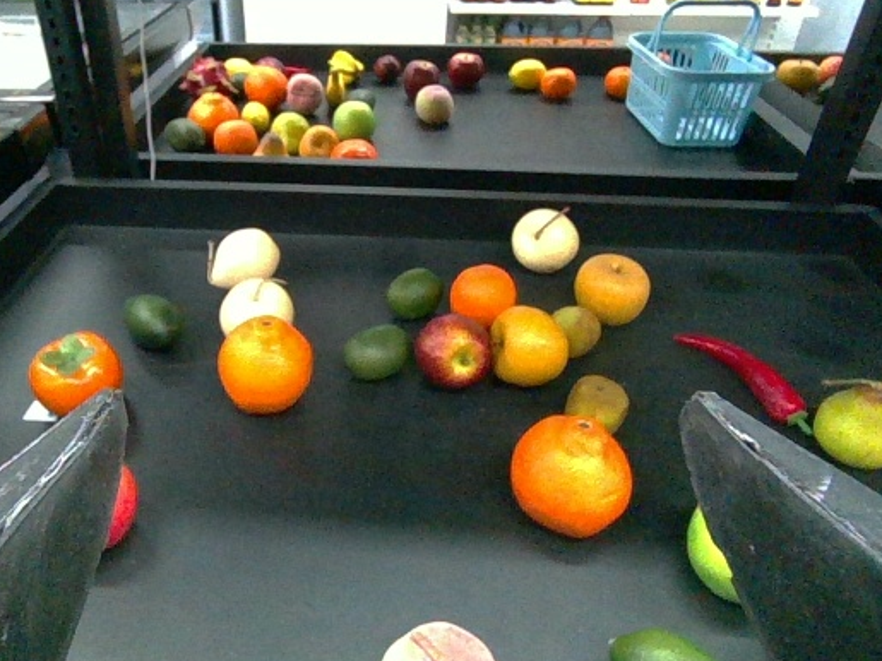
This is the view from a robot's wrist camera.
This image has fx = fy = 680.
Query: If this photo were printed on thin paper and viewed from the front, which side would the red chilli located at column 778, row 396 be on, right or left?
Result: right
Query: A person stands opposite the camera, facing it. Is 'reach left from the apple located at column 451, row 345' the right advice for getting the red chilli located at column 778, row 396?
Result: yes
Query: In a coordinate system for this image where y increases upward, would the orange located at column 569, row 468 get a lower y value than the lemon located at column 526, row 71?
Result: yes
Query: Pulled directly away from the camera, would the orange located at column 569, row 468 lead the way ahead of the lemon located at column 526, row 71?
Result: no
